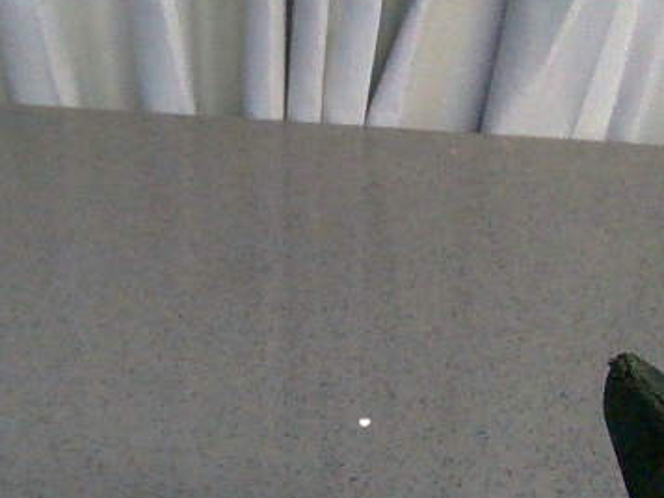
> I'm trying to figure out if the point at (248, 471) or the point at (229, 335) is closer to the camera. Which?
point at (248, 471)
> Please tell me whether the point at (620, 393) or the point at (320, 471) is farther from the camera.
point at (320, 471)
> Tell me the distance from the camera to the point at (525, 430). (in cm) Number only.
39.3
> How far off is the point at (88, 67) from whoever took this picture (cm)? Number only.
68.6
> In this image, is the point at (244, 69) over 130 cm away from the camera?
no
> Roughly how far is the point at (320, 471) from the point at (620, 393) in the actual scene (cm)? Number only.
28.0
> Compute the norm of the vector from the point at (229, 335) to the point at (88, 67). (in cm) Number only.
37.6
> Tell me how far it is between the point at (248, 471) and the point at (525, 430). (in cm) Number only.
14.2
